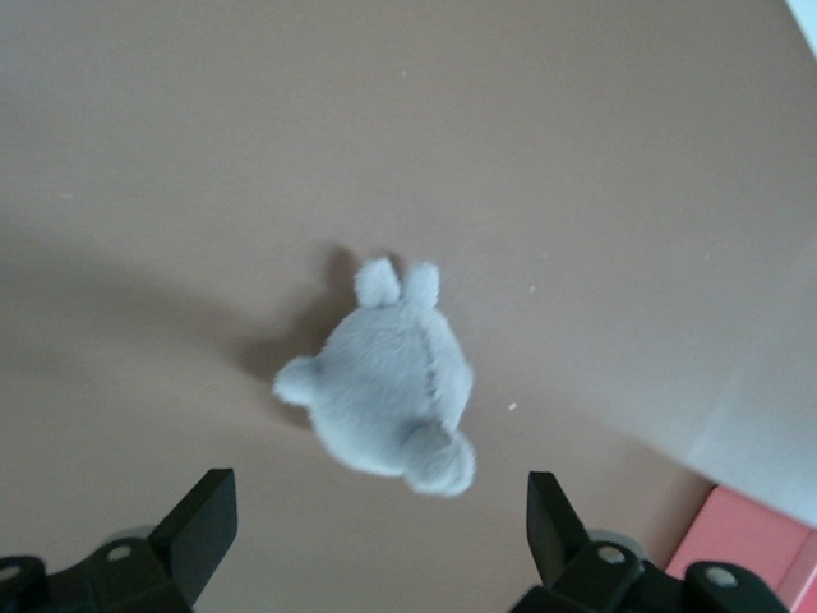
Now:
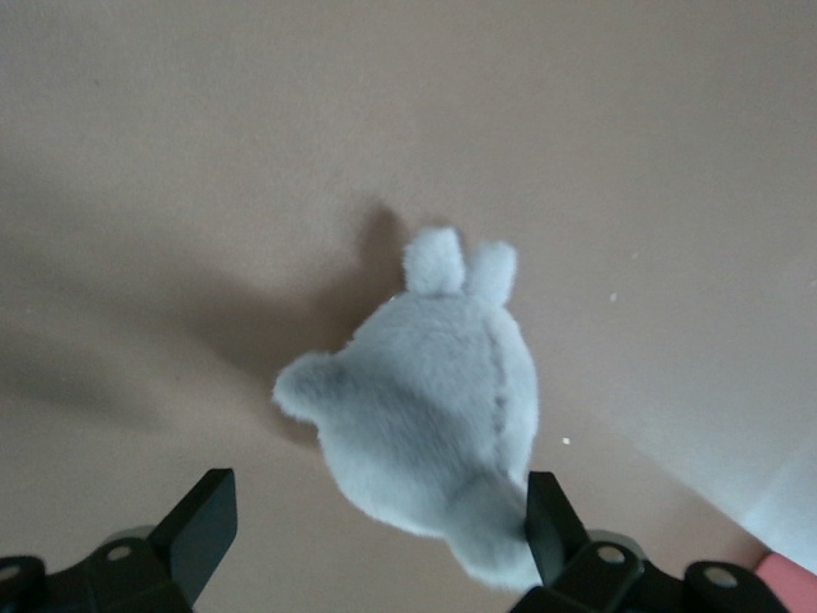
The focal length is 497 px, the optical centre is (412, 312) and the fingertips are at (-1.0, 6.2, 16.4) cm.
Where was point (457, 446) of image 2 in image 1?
[401, 407]
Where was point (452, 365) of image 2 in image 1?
[394, 354]
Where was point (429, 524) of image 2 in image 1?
[389, 461]
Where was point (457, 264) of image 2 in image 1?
[392, 283]
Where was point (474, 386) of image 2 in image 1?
[411, 366]
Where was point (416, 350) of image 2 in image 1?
[368, 346]
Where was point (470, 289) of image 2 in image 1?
[405, 299]
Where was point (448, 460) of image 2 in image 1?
[396, 418]
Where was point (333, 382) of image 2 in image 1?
[314, 375]
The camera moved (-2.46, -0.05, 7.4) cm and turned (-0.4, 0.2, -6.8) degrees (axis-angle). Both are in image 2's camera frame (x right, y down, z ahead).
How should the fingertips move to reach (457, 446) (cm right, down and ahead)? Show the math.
In image 1: (401, 407)
Lens distortion: small
Without the rotation = (401, 407) rotated by (0.4, -0.2, 6.8) degrees = (388, 401)
Shift in x = 388 - 457 = -69 px
Pixels from centre = 388 - 412 = -24 px
Depth = (focal length * move right - pixels from centre * move ahead) / shift = (497 * (-2.46) - (-24) * 7.4) / (-69) = (-1222.62 - (-177.6)) / (-69) = -1045.02 / (-69) = 15.1 cm
Right of the camera = (x - centre x) * depth / focal length = (457 - 412) * 15.1 / 497 = 1.4 cm
Down from the camera = (y - centre y) * depth / focal length = (446 - 312) * 15.1 / 497 = 4.1 cm
Offset = (right, down, depth) - fingertips = (1.4, 4.1, 15.1) - (-1.0, 6.2, 16.4) = (2.4, -2.1, -1.3) cm
Would closing now pinch that exact spot? no
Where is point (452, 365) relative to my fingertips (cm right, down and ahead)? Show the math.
In image 1: (394, 354)
Lens distortion: small
Without the rotation = (394, 354) rotated by (0.4, -0.2, 6.8) degrees = (388, 348)
Shift in x = 388 - 452 = -64 px
Pixels from centre = 388 - 412 = -24 px
Depth = (focal length * move right - pixels from centre * move ahead) / shift = (497 * (-2.46) - (-24) * 7.4) / (-64) = (-1222.62 - (-177.6)) / (-64) = -1045.02 / (-64) = 16.3 cm
Right of the camera = (x - centre x) * depth / focal length = (452 - 412) * 16.3 / 497 = 1.3 cm
Down from the camera = (y - centre y) * depth / focal length = (365 - 312) * 16.3 / 497 = 1.7 cm
Offset = (right, down, depth) - fingertips = (1.3, 1.7, 16.3) - (-1.0, 6.2, 16.4) = (2.3, -4.5, -0.1) cm
Would closing now pinch that exact spot? no
